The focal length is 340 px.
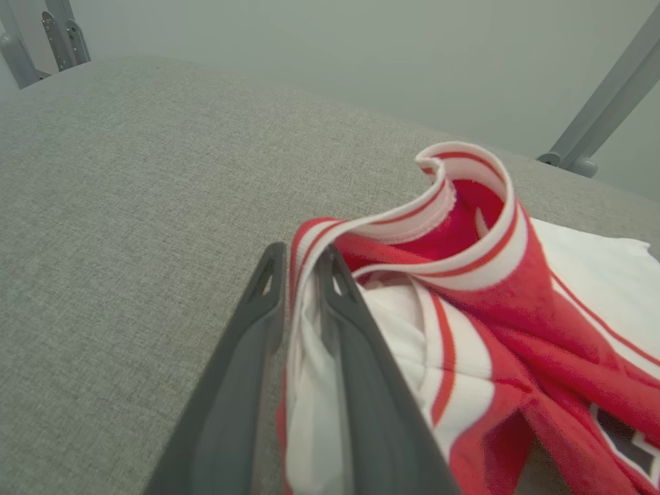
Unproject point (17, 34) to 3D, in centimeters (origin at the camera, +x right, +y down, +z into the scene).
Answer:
(-58.8, -40.4, 53.3)

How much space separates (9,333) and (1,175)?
0.119 meters

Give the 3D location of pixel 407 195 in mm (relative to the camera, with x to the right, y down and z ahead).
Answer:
(51, -35, 232)

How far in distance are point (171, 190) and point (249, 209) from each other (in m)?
0.050

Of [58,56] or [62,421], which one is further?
[58,56]

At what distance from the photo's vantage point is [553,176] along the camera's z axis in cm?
29.2

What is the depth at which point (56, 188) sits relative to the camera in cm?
18.2

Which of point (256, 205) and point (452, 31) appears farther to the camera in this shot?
point (452, 31)

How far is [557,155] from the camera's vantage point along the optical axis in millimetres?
606

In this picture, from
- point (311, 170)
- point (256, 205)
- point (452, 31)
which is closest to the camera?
point (256, 205)

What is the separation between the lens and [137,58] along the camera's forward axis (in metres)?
0.317

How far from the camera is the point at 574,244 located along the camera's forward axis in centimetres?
21.1

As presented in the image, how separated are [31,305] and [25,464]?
0.221 ft

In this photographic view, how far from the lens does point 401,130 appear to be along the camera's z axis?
0.972 ft

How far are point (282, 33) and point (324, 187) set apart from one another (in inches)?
19.08

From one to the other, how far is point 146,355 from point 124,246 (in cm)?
6.3

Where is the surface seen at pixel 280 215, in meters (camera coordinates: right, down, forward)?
(-0.030, -0.019, 0.198)

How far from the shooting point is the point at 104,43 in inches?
25.75

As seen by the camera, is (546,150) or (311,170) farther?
(546,150)

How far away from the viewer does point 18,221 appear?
0.537ft

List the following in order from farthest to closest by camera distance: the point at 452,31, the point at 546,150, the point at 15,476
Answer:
the point at 546,150 > the point at 452,31 > the point at 15,476

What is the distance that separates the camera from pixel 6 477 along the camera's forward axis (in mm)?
104

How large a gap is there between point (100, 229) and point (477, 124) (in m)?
0.607
